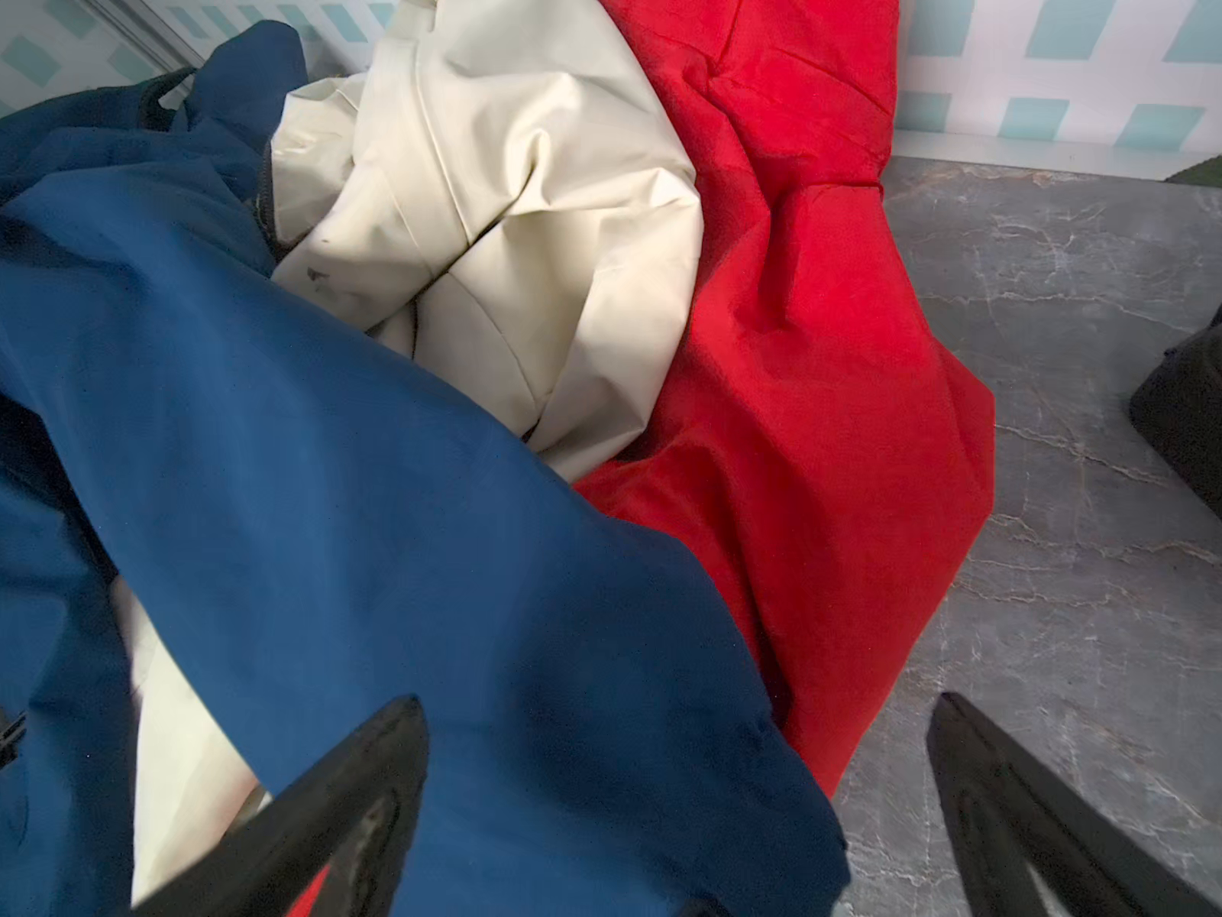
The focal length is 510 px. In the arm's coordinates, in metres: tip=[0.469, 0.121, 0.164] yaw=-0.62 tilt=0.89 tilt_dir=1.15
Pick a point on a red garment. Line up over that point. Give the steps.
Red garment: pixel (809, 460)
Going straight down, the gripper lands at: (760, 704)
Error right in the picture ~ 0.028 m
Error up in the picture ~ 0.071 m
Picture right, in the arm's axes = (cos(yaw), sin(yaw)) = (cos(-0.62), sin(-0.62)) = (0.814, -0.581)
Picture up, in the arm's axes = (-sin(yaw), cos(yaw)) = (0.581, 0.814)
Move = error right * picture right + error up * picture up = 0.028 * (0.814, -0.581) + 0.071 * (0.581, 0.814) = (0.064, 0.042) m
Target = tip + move = (0.469, 0.121) + (0.064, 0.042) = (0.533, 0.163) m
Length of the move = sqrt(0.064**2 + 0.042**2) = 0.077 m
Lined up to begin with (within 0.02 m)? 0.077 >= 0.02, so no
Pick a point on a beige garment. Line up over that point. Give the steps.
Beige garment: pixel (499, 227)
Going straight down, the gripper lands at: (760, 704)
Error right in the picture ~ -0.091 m
Error up in the picture ~ 0.172 m
Picture right, in the arm's axes = (cos(yaw), sin(yaw)) = (cos(-0.62), sin(-0.62)) = (0.814, -0.581)
Picture up, in the arm's axes = (-sin(yaw), cos(yaw)) = (0.581, 0.814)
Move = error right * picture right + error up * picture up = -0.091 * (0.814, -0.581) + 0.172 * (0.581, 0.814) = (0.026, 0.193) m
Target = tip + move = (0.469, 0.121) + (0.026, 0.193) = (0.495, 0.314) m
Length of the move = sqrt(0.026**2 + 0.193**2) = 0.195 m
Lined up to begin with (within 0.02 m)? 0.195 >= 0.02, so no
